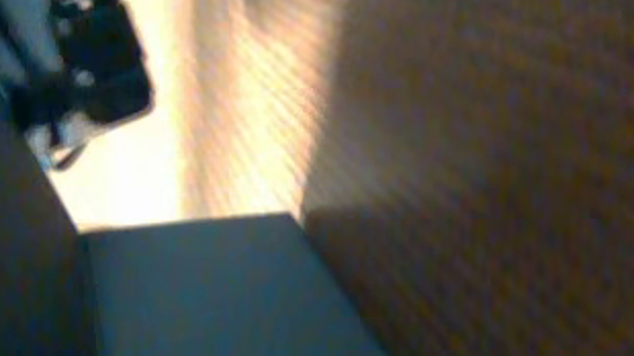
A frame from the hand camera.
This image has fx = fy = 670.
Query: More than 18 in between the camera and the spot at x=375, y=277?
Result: no
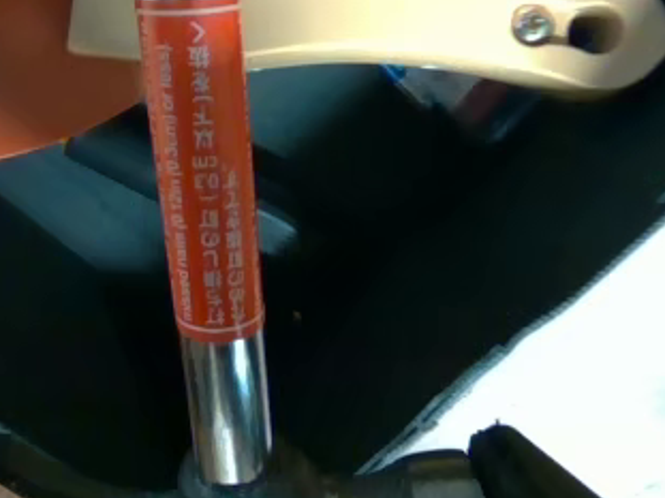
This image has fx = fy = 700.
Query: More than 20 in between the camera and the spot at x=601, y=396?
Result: no
